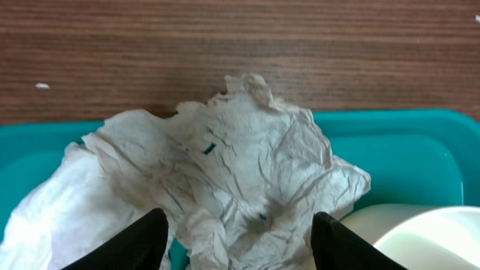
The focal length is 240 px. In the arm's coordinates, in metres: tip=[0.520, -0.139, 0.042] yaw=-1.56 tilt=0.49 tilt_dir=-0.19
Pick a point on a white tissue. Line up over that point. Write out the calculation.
White tissue: at (230, 164)
Spot straight below the gripper: (232, 202)
Offset right in the image ≈ -0.002 m
Offset up in the image ≈ 0.020 m
Image right, in the arm's axes = (cos(yaw), sin(yaw)) = (cos(-1.56), sin(-1.56)) = (0.011, -1.000)
Image up, in the arm's axes = (-sin(yaw), cos(yaw)) = (1.000, 0.011)
Move = offset right × image right + offset up × image up = -0.002 × (0.011, -1.000) + 0.020 × (1.000, 0.011) = (0.020, 0.002) m
Goal = tip + move = (0.520, -0.139) + (0.020, 0.002) = (0.540, -0.137) m
Length of the move = √(0.020² + 0.002²) = 0.02010 m
Lined up to begin with (within 0.02 m)? 0.02010 ≥ 0.02, so no
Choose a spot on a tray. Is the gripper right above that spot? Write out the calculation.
Tray: at (414, 146)
Spot straight below the gripper: (232, 202)
Offset right in the image ≈ 0.112 m
Offset up in the image ≈ 0.029 m
Image right, in the arm's axes = (cos(yaw), sin(yaw)) = (cos(-1.56), sin(-1.56)) = (0.011, -1.000)
Image up, in the arm's axes = (-sin(yaw), cos(yaw)) = (1.000, 0.011)
Move = offset right × image right + offset up × image up = 0.112 × (0.011, -1.000) + 0.029 × (1.000, 0.011) = (0.030, -0.112) m
Goal = tip + move = (0.520, -0.139) + (0.030, -0.112) = (0.550, -0.251) m
Length of the move = √(0.030² + (-0.112)²) = 0.116 m
Lined up (within 0.02 m)? 0.116 ≥ 0.02, so no
